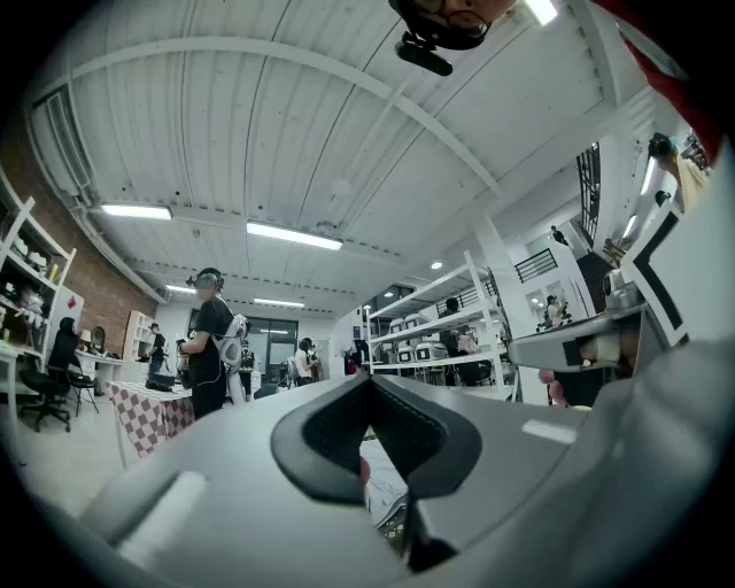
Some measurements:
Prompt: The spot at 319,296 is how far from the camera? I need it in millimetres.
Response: ~4469 mm

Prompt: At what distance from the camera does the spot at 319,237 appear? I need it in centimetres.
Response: ~202.1 cm

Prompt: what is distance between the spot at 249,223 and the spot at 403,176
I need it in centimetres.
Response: ~180.5 cm

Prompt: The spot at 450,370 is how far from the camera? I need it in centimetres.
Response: ~212.9 cm

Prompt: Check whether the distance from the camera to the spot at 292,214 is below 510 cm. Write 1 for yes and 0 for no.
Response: 1

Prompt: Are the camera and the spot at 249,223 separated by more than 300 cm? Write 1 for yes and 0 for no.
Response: 0

